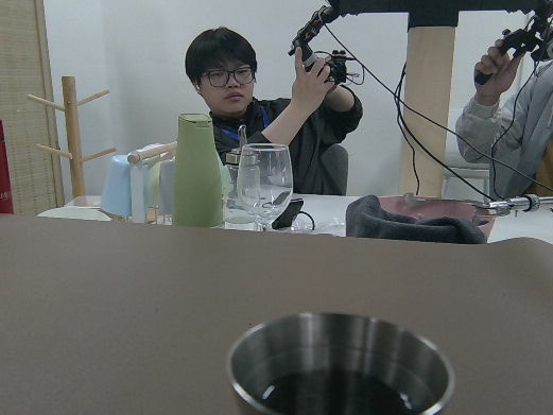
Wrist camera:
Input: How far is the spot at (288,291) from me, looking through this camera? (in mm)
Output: 424 mm from the camera.
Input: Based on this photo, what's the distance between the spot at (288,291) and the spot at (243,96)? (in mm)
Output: The distance is about 1043 mm.
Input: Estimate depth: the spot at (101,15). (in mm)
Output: I'd estimate 2481 mm.
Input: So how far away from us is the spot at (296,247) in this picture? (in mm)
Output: Roughly 537 mm.
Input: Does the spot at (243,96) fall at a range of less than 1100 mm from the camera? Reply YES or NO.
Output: NO.
